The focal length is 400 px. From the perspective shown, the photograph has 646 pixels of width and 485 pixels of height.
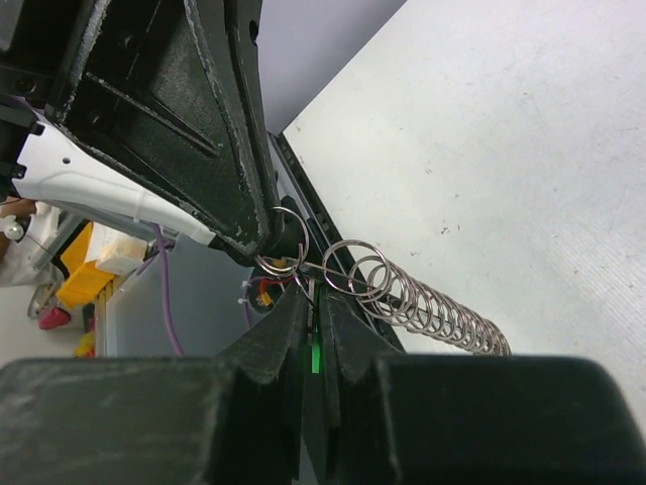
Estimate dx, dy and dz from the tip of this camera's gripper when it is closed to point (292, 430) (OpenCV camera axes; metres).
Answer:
(-0.003, 0.017, -0.074)

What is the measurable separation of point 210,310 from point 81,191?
313 millimetres

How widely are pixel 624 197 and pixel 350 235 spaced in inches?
11.39

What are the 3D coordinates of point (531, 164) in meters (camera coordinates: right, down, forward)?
(0.215, -0.078, 0.402)

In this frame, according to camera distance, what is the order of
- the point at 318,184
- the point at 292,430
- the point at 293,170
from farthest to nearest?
the point at 293,170, the point at 318,184, the point at 292,430

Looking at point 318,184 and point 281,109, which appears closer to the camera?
point 318,184

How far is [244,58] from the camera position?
14.0cm

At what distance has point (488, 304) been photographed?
38.0 centimetres

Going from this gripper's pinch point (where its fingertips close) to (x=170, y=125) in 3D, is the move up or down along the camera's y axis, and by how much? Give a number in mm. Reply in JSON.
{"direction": "up", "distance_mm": 58}

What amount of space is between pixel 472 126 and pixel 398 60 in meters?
0.190

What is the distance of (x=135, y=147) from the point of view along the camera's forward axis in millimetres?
144

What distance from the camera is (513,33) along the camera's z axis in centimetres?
47.2

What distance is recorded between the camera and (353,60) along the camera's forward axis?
649mm

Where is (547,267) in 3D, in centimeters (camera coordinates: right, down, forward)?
(20.6, 2.4, 35.8)

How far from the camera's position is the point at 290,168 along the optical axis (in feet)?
2.136

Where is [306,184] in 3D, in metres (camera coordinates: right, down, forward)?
(-0.022, -0.087, 0.614)

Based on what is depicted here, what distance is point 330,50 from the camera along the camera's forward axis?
2.215 feet

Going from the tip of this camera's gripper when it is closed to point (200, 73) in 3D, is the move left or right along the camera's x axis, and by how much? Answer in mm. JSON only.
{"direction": "left", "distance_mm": 37}

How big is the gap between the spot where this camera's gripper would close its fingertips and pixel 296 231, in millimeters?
24

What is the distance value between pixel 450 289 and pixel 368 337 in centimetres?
34.3

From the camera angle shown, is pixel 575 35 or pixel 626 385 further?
pixel 575 35

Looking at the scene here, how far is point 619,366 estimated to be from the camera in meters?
0.302

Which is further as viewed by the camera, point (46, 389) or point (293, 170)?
point (293, 170)

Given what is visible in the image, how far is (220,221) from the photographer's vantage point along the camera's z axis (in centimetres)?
14.2

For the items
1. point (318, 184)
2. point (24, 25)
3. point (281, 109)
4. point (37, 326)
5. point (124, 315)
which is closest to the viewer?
point (24, 25)

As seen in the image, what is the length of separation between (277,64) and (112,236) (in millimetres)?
485

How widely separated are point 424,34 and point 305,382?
1.653 ft
